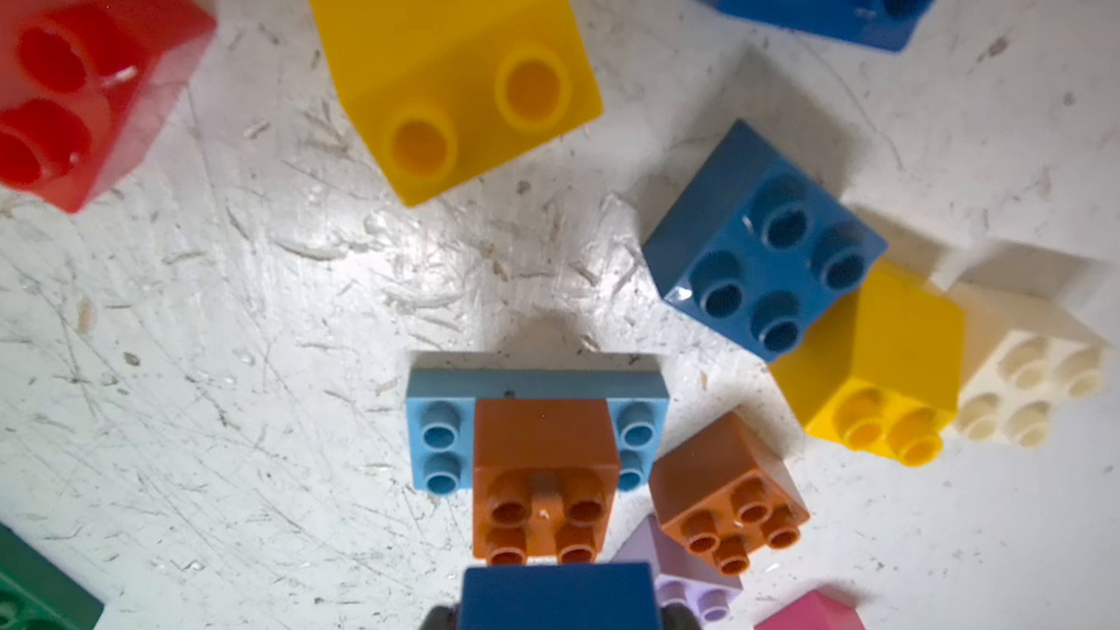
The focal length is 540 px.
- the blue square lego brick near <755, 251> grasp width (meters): 0.036
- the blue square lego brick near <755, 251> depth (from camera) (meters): 0.099
